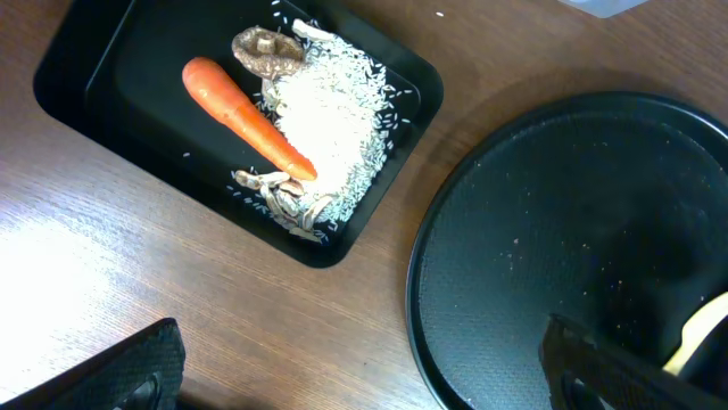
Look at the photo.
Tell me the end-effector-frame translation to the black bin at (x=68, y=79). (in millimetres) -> left: 237, up: 35, forward: 236
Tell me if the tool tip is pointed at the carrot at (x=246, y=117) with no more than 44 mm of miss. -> No
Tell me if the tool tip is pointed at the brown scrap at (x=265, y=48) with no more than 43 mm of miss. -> No
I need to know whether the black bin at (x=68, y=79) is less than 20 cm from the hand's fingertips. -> No
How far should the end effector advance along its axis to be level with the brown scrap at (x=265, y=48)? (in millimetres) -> 246
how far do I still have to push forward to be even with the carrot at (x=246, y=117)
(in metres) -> 0.226
